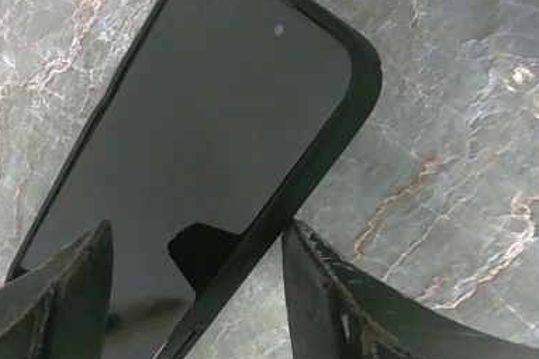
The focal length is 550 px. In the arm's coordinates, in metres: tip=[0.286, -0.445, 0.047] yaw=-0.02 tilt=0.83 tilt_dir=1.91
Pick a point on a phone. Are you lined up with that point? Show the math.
Phone: pixel (217, 114)
Where the gripper would land, going straight down: (220, 220)
Offset right in the picture: about -0.001 m
Offset up in the picture: about 0.032 m
Picture right, in the arm's axes = (cos(yaw), sin(yaw)) = (cos(-0.02), sin(-0.02)) = (1.000, -0.020)
Picture up, in the arm's axes = (-sin(yaw), cos(yaw)) = (0.020, 1.000)
Move = offset right * picture right + offset up * picture up = -0.001 * (1.000, -0.020) + 0.032 * (0.020, 1.000) = (0.000, 0.032) m
New position = tip + move = (0.286, -0.445) + (0.000, 0.032) = (0.286, -0.413) m
Length of the move = sqrt(0.000^2 + 0.032^2) = 0.032 m
Lined up (within 0.02 m)? 0.032 >= 0.02, so no
